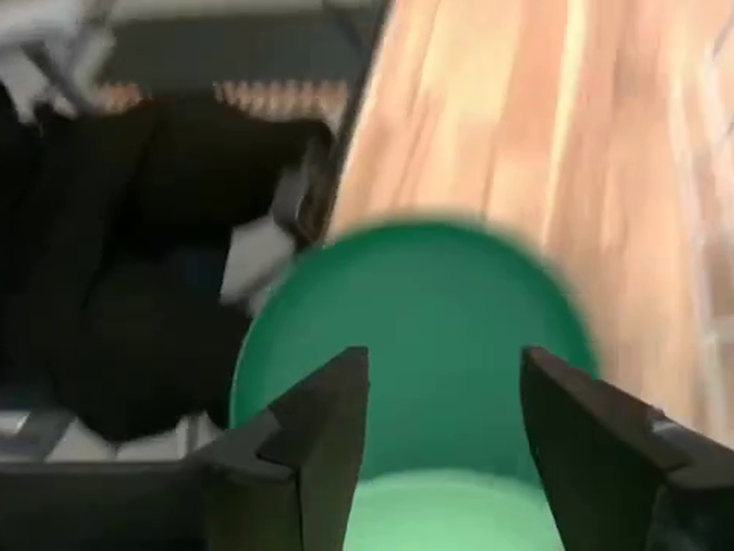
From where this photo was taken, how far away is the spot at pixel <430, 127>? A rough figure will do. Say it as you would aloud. Eighteen inches
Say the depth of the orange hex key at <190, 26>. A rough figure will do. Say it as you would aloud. Orange hex key not found
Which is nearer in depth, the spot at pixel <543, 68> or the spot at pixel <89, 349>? The spot at pixel <543, 68>
